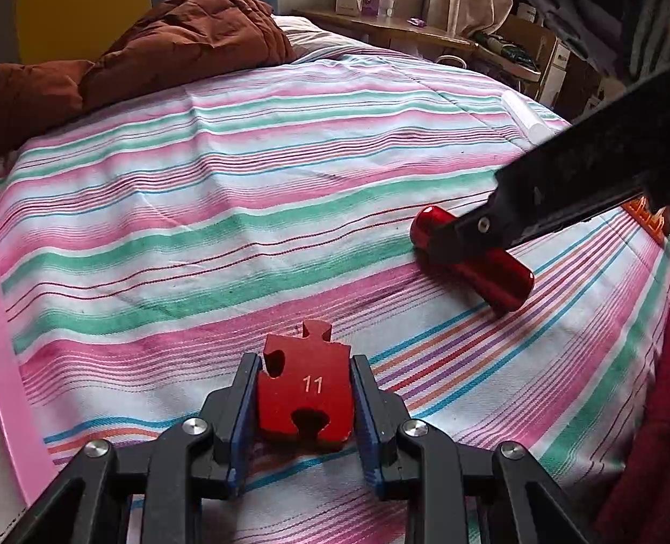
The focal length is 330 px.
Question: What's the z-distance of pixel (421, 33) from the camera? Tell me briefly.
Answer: The distance from the camera to pixel (421, 33) is 80.7 centimetres.

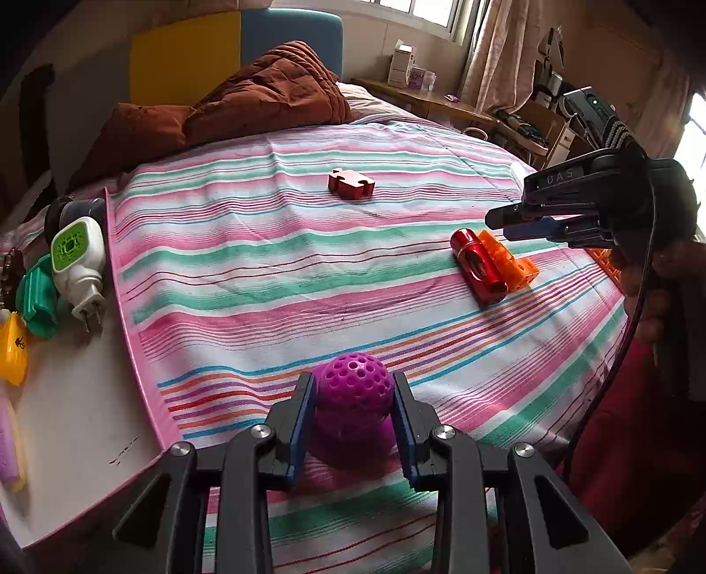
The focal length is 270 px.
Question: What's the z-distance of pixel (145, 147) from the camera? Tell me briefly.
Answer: The distance from the camera to pixel (145, 147) is 25.2 centimetres.

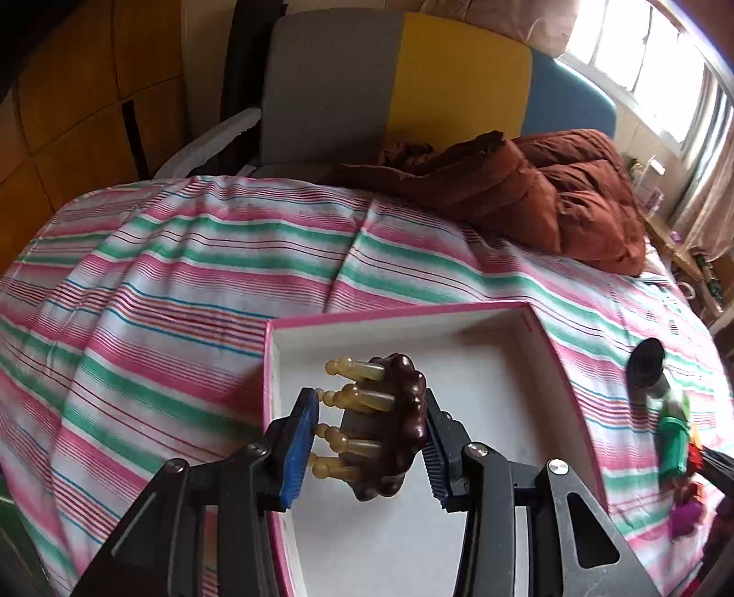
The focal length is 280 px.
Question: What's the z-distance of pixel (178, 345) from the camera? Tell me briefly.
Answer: The distance from the camera to pixel (178, 345) is 17.7 centimetres.

